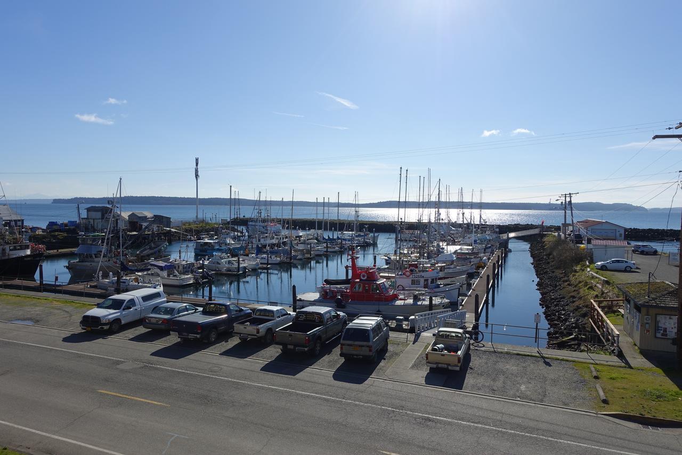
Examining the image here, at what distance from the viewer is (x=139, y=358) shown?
707 inches

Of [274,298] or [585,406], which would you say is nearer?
[585,406]

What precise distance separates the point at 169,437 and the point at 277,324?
9.80m

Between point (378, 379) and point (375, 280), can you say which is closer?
point (378, 379)

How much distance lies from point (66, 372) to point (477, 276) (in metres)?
52.1

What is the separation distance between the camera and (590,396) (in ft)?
47.3

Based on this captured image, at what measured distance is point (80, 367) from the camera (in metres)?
16.7

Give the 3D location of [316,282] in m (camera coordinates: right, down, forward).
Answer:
(-3.39, 7.75, 60.44)

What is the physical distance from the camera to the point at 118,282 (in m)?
35.4

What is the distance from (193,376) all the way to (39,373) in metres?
5.70

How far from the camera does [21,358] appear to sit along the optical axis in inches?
695

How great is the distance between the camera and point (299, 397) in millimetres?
14109

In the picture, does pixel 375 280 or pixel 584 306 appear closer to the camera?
pixel 375 280

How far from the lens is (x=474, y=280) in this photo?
53312 millimetres

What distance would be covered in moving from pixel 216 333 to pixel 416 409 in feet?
35.8

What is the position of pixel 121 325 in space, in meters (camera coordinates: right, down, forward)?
(-11.54, 5.15, 22.70)

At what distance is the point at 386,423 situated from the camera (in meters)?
12.3

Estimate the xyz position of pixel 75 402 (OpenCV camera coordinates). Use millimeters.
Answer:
(-8203, 5425, 13375)

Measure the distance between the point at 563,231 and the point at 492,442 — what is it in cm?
7323

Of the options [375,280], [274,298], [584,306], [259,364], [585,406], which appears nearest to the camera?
[585,406]

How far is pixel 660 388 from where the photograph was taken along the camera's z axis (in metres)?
14.8

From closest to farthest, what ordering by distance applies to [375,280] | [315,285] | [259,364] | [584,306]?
[259,364], [375,280], [584,306], [315,285]

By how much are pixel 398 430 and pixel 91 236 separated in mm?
63351
